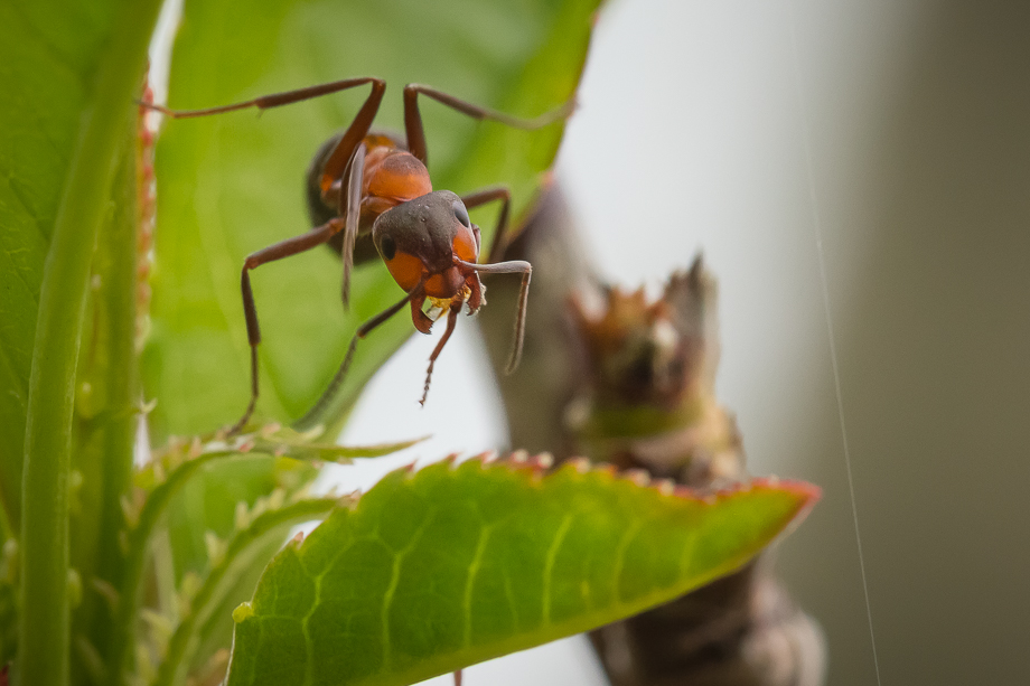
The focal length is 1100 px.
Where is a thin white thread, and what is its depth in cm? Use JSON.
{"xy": [830, 331], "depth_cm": 1.8}
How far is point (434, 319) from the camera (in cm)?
1.6
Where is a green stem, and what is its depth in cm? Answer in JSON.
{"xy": [139, 562], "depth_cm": 1.5}
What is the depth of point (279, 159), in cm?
1.9
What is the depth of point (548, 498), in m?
0.012
